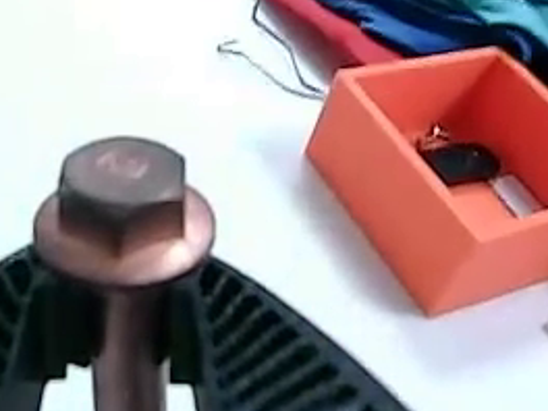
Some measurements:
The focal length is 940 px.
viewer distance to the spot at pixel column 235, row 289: 119 millimetres
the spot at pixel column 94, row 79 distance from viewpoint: 460 millimetres
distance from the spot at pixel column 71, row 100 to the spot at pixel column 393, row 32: 179 millimetres
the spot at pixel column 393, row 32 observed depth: 507 millimetres
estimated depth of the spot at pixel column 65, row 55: 468 millimetres
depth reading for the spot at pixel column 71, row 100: 444 millimetres
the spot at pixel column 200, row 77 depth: 482 millimetres
